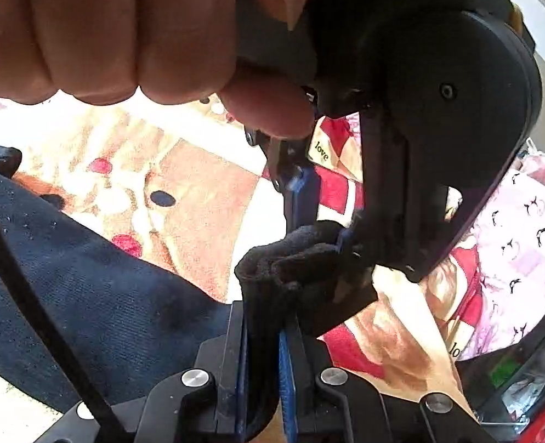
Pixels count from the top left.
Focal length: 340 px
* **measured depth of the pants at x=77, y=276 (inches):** 6.4
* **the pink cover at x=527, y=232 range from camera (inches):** 27.0
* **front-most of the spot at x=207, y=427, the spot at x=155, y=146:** spot at x=207, y=427
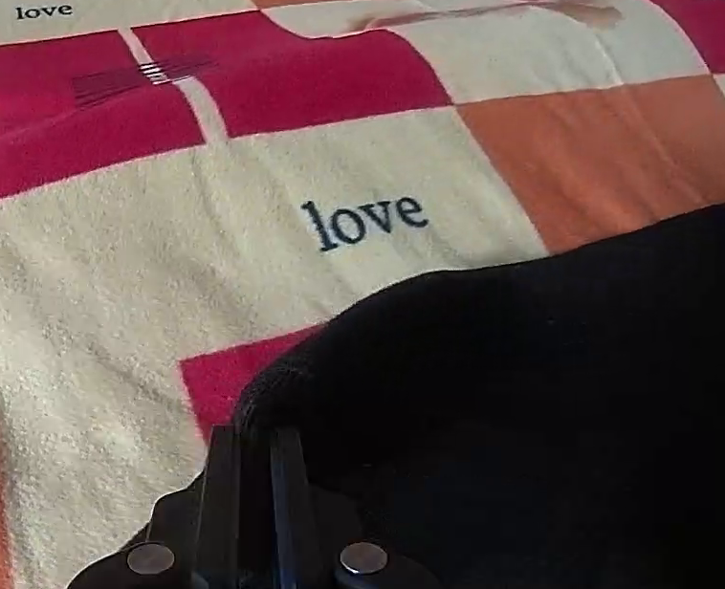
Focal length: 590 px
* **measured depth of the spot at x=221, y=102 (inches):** 10.9
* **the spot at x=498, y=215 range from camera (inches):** 10.9
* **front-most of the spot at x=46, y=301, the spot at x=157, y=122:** spot at x=46, y=301
